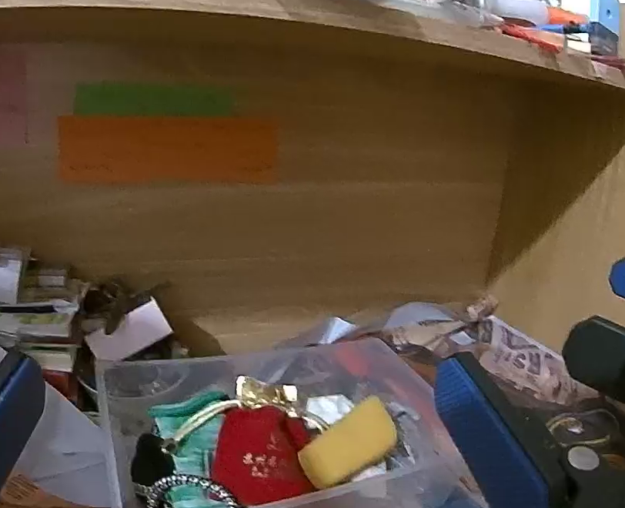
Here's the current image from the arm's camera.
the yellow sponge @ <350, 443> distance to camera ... 0.284 m
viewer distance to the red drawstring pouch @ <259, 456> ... 0.283 m
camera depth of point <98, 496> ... 0.282 m
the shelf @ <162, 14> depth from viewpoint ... 0.196 m
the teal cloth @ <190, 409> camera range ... 0.303 m
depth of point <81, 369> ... 0.371 m
